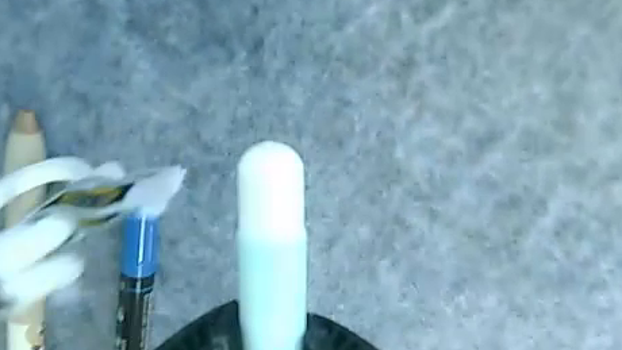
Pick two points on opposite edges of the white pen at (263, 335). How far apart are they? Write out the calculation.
True span ≈ 1.3 cm
Edge pixels: (241, 335), (303, 335)
Span in the image = 303 - 241 = 62 px
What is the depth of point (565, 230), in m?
0.185
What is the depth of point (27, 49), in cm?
16.3
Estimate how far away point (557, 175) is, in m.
0.177
